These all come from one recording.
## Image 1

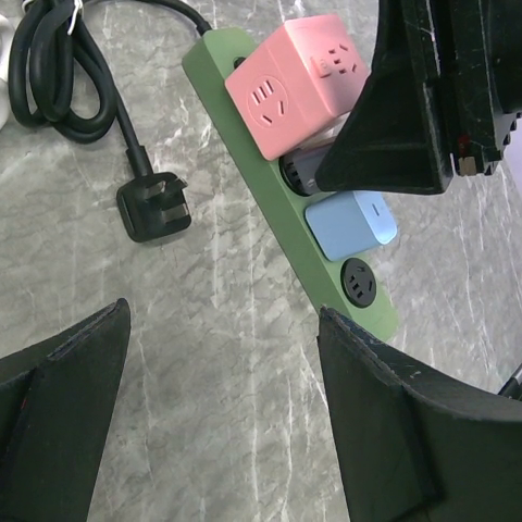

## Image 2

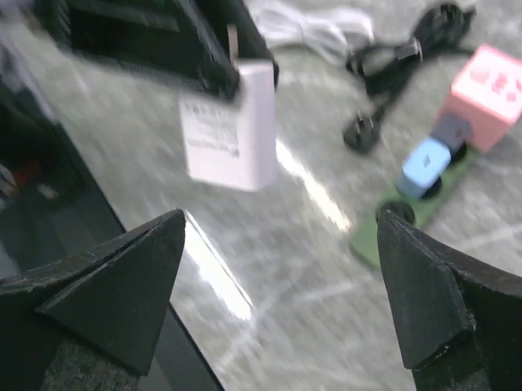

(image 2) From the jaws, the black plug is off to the right as seen in the photo.
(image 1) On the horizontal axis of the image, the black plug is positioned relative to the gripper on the left.
